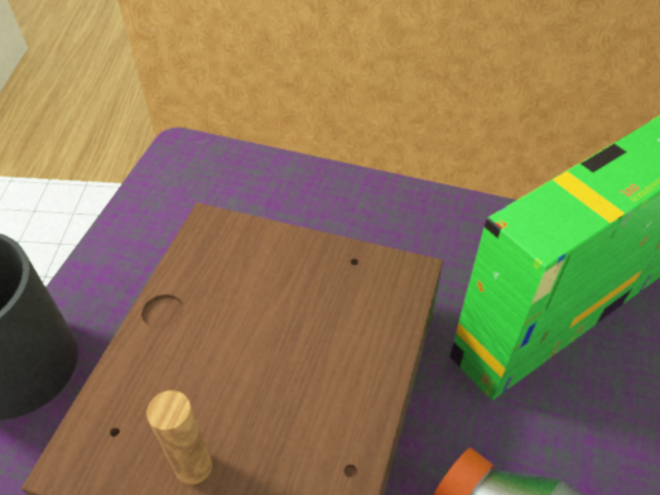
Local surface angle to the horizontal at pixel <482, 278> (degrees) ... 90
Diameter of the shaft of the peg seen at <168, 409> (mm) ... 16
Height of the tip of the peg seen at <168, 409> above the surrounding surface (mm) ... 55
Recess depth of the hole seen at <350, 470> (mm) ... 3
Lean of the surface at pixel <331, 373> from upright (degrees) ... 90
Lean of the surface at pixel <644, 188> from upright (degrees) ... 90
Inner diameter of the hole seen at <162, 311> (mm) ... 22
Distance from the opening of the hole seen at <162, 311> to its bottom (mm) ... 3
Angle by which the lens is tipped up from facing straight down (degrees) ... 41
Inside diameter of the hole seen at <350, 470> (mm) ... 6
